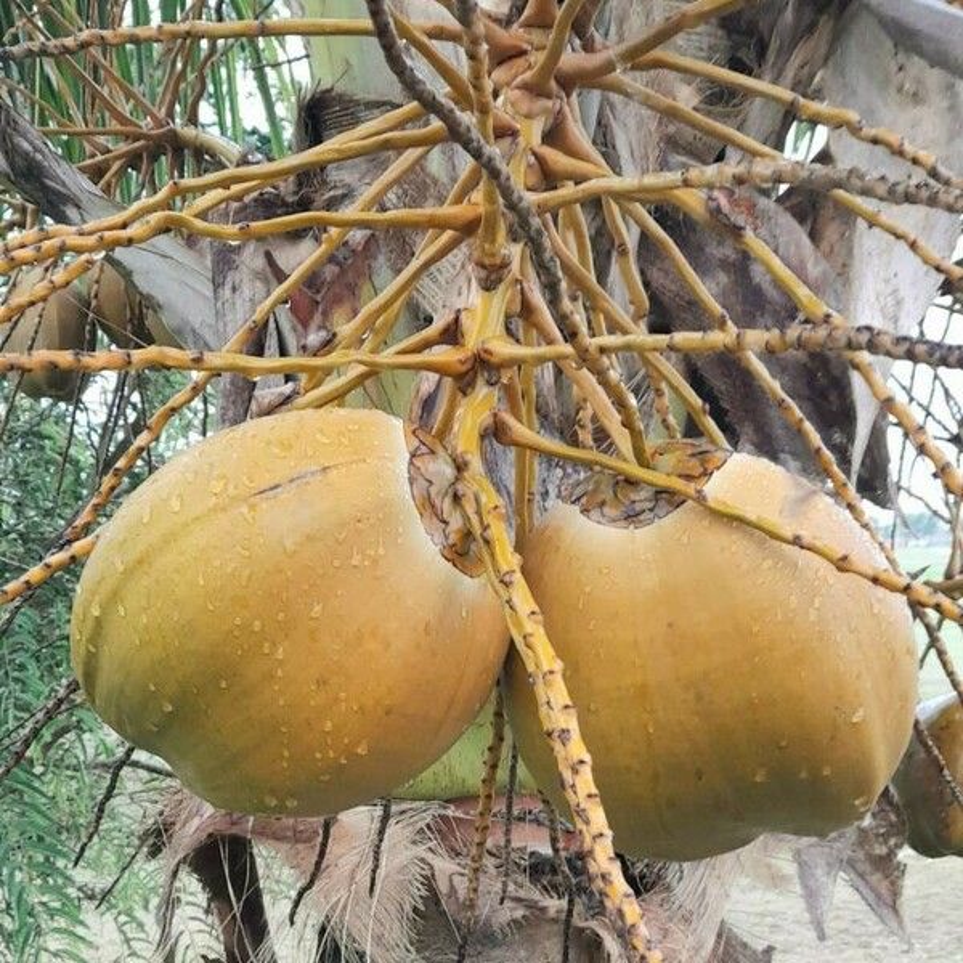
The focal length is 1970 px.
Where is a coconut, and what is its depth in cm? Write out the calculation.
Position in the image: (284, 618)
Endpoints: (98, 544), (487, 695)
Size in the image = √((487 - 98)² + (695 - 544)²) = 417 px
Actual size ≈ 20.0 cm
Distance = focal length × actual size / size in the image = 1970 × 20.0 / 417 = 94.5 cm
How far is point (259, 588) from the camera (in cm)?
92.5
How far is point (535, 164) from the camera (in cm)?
114.1
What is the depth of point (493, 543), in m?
0.90
